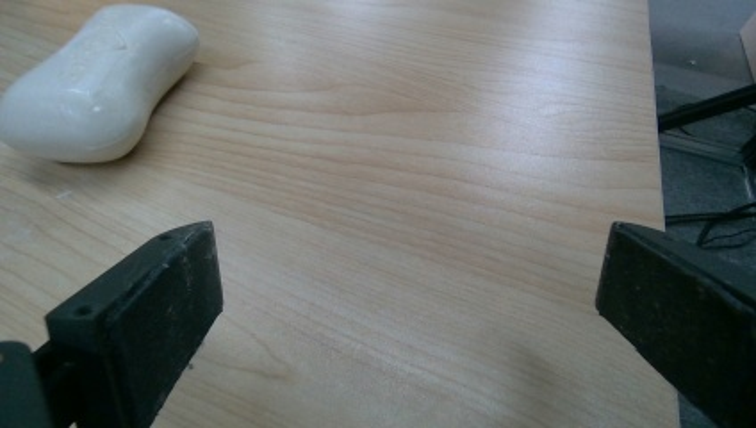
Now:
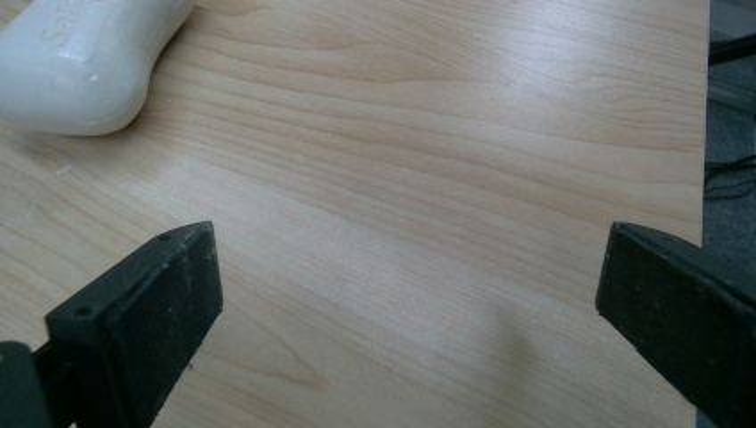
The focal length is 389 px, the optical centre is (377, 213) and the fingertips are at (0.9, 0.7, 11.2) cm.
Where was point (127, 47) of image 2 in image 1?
[130, 86]
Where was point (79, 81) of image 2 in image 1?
[84, 111]
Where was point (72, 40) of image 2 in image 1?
[83, 79]
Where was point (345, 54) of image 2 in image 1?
[325, 94]
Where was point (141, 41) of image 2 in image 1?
[144, 83]
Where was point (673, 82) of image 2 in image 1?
[623, 107]
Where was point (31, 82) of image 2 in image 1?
[42, 113]
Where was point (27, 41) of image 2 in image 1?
[45, 81]
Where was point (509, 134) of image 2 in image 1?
[476, 152]
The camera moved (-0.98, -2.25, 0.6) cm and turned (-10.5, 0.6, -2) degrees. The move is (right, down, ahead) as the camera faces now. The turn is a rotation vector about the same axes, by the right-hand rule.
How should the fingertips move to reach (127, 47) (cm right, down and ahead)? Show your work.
Same point in image 1: (130, 86)
Lens distortion: small
With the camera's turn undone = (130, 86) rotated by (10.5, -0.6, 2) degrees = (109, -10)
Disparity in y = -10 - 47 = -57 px
Pixels from centre = -10 - 213 = -223 px
Depth = (focal length · move down - pixels from centre · move ahead) / disparity = (389 · (-2.25) - (-223) · 0.6) / (-57) = (-875.25 - (-133.8)) / (-57) = -741.45 / (-57) = 13.0 cm
Right of the camera = (x - centre x) · depth / focal length = (127 - 377) · 13.0 / 389 = -8.4 cm
Down from the camera = (y - centre y) · depth / focal length = (47 - 213) · 13.0 / 389 = -5.5 cm
From the fingertips = (right, down, depth) - fingertips = (-8.4, -5.5, 13.0) - (0.9, 0.7, 11.2) = (-9.3, -6.2, 1.8) cm
Between the fingers? no
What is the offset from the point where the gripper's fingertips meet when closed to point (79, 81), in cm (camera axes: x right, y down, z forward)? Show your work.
Same point in image 1: (84, 111)
Lens distortion: small
With the camera's turn undone = (84, 111) rotated by (10.5, -0.6, 2) degrees = (61, 17)
Disparity in y = 17 - 81 = -64 px
Pixels from centre = 17 - 213 = -196 px
Depth = (focal length · move down - pixels from centre · move ahead) / disparity = (389 · (-2.25) - (-196) · 0.6) / (-64) = (-875.25 - (-117.6)) / (-64) = -757.65 / (-64) = 11.8 cm
Right of the camera = (x - centre x) · depth / focal length = (79 - 377) · 11.8 / 389 = -9.0 cm
Down from the camera = (y - centre y) · depth / focal length = (81 - 213) · 11.8 / 389 = -4.0 cm
From the fingertips = (right, down, depth) - fingertips = (-9.0, -4.0, 11.8) - (0.9, 0.7, 11.2) = (-9.9, -4.7, 0.6) cm
Between the fingers? no
